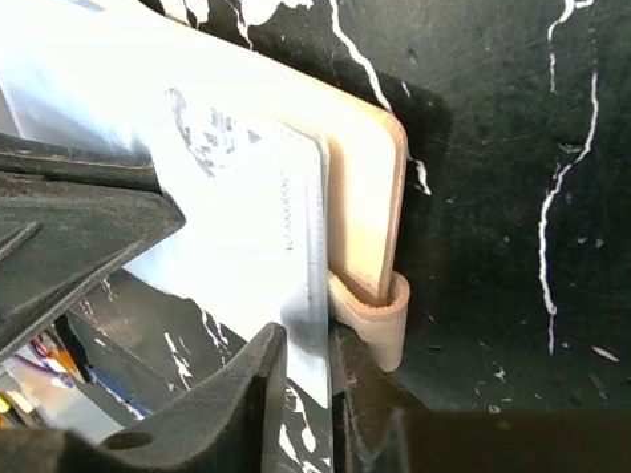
estimated depth of point column 476, row 146 (centimeters) = 9.7
point column 609, row 59 distance from lens (centimeters) = 7.6
point column 420, row 452 depth (from camera) (centimeters) = 3.2
sensor-to-point column 198, row 237 distance (centimeters) = 15.5
point column 476, row 146 distance from point column 441, row 314 (centimeters) = 4.2
Distance (point column 198, row 237, point column 420, row 452) (centimeters) = 12.9
point column 528, row 294 range from camera (centimeters) = 10.5
